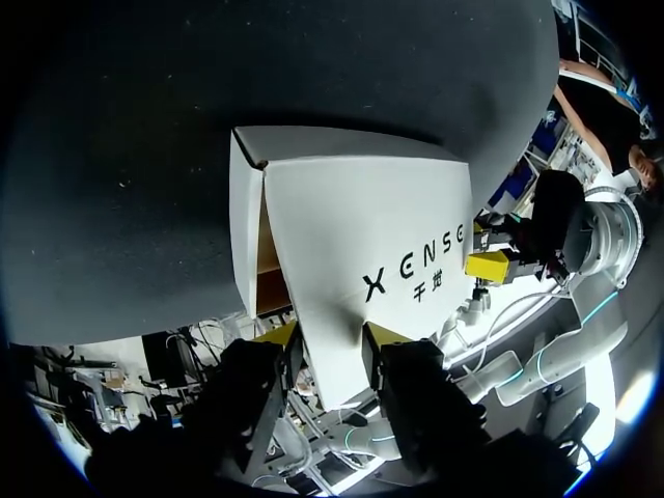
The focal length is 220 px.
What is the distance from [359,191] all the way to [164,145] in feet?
0.327

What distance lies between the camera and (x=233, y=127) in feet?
0.299

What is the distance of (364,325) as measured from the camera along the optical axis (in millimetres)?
116

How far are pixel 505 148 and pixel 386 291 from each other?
0.425 meters

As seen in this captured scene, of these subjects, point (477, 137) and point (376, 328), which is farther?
point (477, 137)

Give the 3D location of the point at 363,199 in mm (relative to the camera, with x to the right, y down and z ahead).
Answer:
(14, -20, 99)

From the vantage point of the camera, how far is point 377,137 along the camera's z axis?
130 millimetres

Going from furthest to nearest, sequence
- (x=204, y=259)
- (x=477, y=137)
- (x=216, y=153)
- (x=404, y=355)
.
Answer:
(x=477, y=137) > (x=204, y=259) > (x=216, y=153) > (x=404, y=355)

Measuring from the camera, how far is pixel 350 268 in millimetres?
105

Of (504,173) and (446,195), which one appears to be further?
(504,173)

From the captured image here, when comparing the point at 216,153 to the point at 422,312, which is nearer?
the point at 216,153

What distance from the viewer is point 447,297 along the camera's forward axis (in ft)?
0.640

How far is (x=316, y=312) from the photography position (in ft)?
0.326

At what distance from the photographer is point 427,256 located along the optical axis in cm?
15.0

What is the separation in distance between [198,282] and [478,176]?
1.467 feet

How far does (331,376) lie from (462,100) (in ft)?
0.846

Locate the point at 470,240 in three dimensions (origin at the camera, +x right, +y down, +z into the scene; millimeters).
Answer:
(151, -4, 209)

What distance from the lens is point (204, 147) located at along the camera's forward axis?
90mm

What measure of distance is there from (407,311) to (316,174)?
4.66 inches

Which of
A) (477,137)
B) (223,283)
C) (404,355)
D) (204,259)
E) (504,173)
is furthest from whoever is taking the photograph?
(504,173)

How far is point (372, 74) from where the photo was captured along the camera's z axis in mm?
103

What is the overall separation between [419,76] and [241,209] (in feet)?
0.493

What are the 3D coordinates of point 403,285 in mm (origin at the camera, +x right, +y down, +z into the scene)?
(45, 28, 137)
